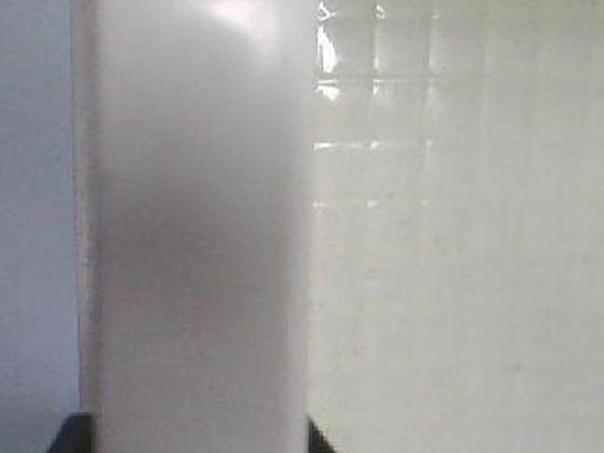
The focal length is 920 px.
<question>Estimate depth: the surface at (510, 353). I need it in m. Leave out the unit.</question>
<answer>0.302</answer>
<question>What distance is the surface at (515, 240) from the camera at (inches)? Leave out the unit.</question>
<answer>11.8</answer>
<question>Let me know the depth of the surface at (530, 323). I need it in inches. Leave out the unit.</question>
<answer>11.9</answer>
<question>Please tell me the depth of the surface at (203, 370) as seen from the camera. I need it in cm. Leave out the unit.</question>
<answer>7.5</answer>
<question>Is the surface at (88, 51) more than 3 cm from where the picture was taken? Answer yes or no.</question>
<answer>Yes</answer>
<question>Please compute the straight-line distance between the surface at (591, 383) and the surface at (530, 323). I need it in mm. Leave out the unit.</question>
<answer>29</answer>
